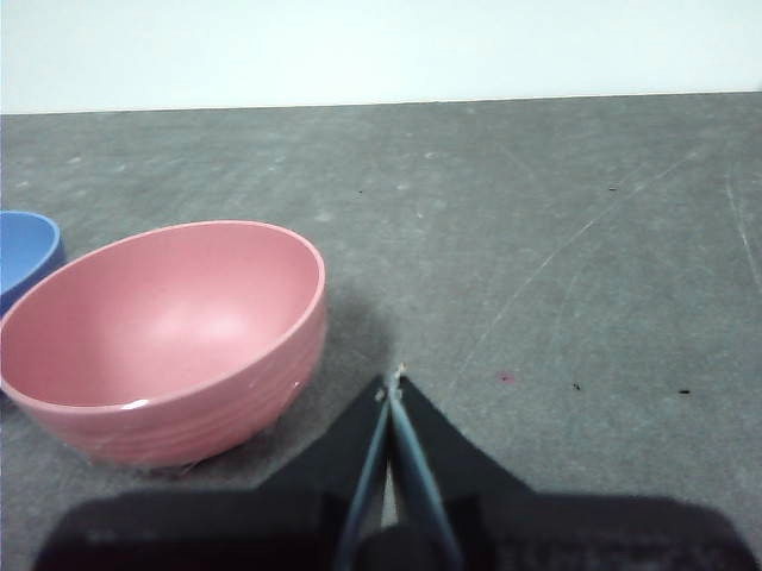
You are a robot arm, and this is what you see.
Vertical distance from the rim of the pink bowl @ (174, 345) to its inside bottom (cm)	7.1
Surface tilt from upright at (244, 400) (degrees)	8
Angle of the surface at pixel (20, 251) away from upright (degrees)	24
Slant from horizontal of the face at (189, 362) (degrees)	19
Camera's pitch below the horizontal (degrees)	34
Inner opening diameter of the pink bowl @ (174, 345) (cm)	14.7
